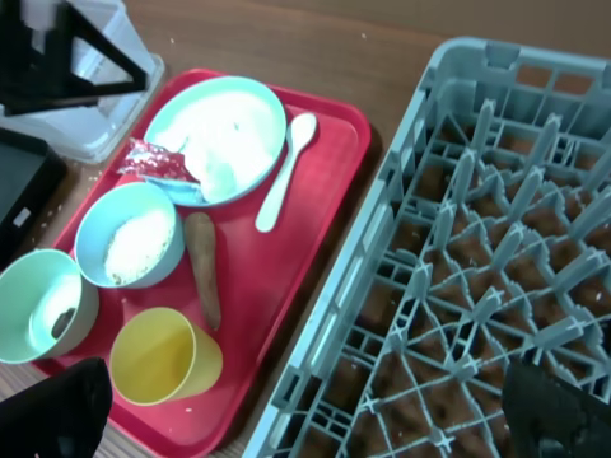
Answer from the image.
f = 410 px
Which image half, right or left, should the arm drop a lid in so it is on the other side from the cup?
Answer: right
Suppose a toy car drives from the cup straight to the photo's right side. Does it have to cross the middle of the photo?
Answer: yes
